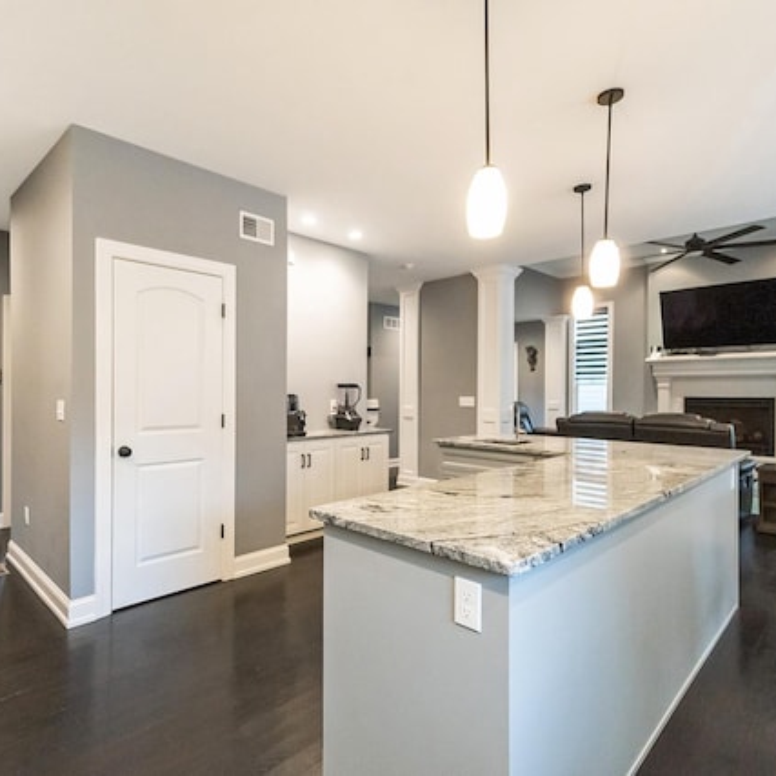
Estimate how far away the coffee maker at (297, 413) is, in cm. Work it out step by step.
Opposite edges: (295, 394), (295, 437)
Actual span ≈ 37.8 cm
Span in pixels = 437 − 394 = 43 px
Focal length ≈ 510 px
Depth = focal length × actual span / span in pixels = 510 × 37.8 / 43 = 448.3 cm
